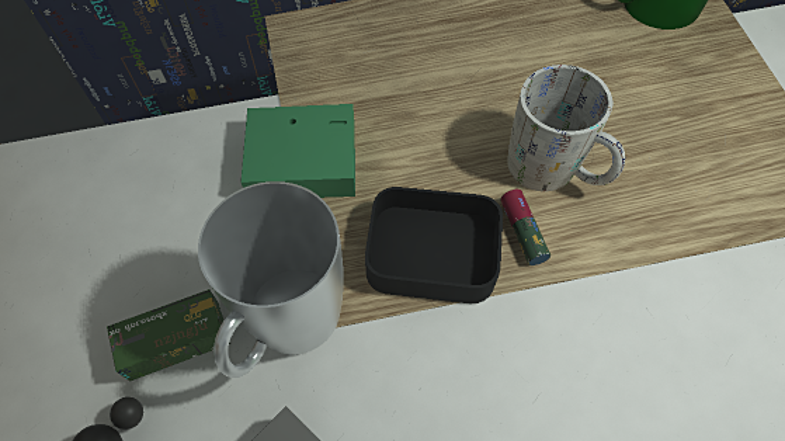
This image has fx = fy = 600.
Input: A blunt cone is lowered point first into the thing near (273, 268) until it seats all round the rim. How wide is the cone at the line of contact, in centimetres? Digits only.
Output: 9.5
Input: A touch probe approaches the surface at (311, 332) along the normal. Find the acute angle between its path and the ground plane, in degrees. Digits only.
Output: 5
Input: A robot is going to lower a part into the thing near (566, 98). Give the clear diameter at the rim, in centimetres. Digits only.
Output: 6.9
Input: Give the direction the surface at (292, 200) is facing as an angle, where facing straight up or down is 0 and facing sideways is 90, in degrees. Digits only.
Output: 89
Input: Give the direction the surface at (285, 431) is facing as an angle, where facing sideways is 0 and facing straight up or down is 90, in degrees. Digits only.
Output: 90
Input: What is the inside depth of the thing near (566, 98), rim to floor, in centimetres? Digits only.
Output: 8.7
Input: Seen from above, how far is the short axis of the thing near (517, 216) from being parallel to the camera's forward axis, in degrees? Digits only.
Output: 74
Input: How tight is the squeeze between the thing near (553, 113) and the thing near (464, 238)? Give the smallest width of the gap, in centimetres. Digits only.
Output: 4.8
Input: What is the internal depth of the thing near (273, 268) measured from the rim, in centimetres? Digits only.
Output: 12.8
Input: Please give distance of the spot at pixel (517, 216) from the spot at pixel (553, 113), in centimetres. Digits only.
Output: 11.2
